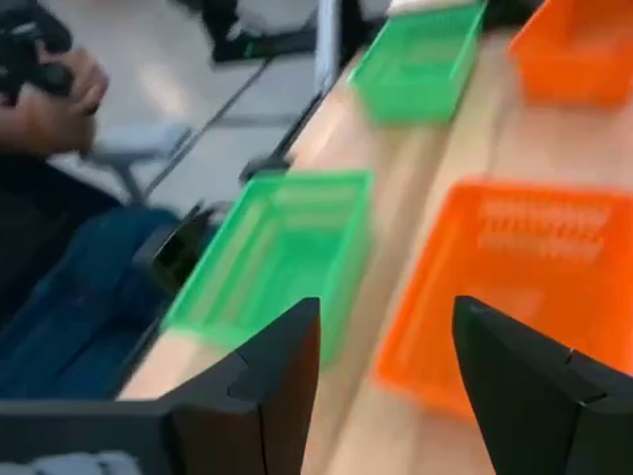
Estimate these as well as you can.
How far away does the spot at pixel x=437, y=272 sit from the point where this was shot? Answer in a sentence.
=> It's 275 millimeters away.
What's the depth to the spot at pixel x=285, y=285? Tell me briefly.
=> 350 millimeters or so.
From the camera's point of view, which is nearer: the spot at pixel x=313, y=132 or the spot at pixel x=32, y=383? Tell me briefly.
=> Looks like the spot at pixel x=313, y=132.
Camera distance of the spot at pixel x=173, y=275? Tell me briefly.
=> Roughly 385 millimeters.
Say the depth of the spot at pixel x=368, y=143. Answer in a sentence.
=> The spot at pixel x=368, y=143 sits about 445 millimeters away.
